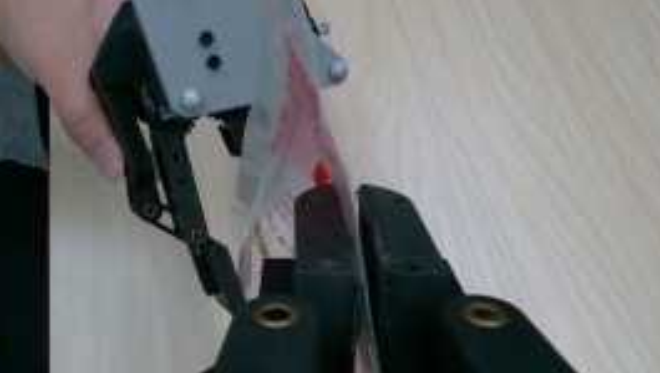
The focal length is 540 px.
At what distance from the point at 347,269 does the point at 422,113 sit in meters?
0.354

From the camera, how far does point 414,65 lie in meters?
0.439

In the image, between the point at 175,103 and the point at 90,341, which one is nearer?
the point at 175,103

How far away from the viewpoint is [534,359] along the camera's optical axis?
0.062m

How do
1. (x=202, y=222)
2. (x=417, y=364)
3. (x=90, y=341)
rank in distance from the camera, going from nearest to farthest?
(x=417, y=364) → (x=202, y=222) → (x=90, y=341)

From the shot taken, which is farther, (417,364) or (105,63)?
(105,63)

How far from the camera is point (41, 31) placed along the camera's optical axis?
0.744 feet

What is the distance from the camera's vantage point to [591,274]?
14.65 inches

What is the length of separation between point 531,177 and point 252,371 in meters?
0.377

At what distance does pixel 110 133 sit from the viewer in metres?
0.217

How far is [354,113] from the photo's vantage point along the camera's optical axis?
16.24 inches

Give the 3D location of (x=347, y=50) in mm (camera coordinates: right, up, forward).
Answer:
(13, 109, 439)

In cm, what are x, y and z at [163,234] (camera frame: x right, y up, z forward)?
(-11.2, -3.2, 35.6)

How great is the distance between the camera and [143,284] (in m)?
0.339

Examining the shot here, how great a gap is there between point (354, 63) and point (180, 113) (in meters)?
0.292

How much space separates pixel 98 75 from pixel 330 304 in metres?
0.160

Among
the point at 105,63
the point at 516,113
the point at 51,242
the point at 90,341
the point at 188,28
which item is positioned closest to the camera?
the point at 188,28

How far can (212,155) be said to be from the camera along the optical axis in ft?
1.264

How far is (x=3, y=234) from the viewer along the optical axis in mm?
412

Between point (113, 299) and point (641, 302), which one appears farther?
point (641, 302)

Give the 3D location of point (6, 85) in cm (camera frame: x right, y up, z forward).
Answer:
(-67.2, 21.0, 108.6)

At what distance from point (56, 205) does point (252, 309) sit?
1.107ft

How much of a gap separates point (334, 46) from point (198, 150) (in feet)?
0.468
